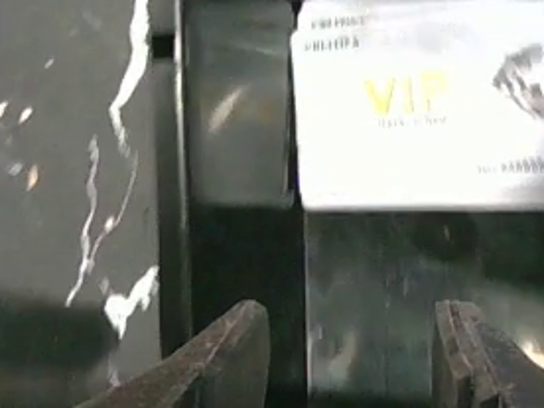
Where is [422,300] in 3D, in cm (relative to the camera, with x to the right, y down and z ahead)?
(5.1, 3.3, 25.6)

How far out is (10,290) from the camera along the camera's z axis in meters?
0.324

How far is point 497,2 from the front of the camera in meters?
0.231

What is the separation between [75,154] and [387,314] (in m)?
0.133

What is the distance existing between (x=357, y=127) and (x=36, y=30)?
132 mm

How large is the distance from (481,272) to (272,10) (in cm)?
10.7

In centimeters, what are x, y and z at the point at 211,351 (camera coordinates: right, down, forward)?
(-0.8, 2.1, 11.3)

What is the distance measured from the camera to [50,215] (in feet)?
1.029

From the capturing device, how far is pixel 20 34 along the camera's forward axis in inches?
12.23

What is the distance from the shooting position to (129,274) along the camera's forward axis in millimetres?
302

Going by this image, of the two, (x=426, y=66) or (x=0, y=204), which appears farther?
(x=0, y=204)

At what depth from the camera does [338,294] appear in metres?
0.268

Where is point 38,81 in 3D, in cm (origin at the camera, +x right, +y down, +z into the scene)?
(-8.7, -4.6, 31.0)

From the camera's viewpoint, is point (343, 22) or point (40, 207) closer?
point (343, 22)

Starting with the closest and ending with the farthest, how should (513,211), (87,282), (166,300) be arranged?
(166,300)
(513,211)
(87,282)

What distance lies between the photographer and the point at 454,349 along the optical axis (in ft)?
0.359

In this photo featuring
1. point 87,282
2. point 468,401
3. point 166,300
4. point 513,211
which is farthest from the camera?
point 87,282

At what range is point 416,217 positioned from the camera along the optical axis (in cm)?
25.4

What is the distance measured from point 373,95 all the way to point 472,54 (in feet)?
0.116

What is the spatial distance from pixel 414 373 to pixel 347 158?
77mm

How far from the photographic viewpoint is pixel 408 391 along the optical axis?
261 millimetres

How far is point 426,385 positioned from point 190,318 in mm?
92

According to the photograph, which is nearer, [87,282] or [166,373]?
[166,373]
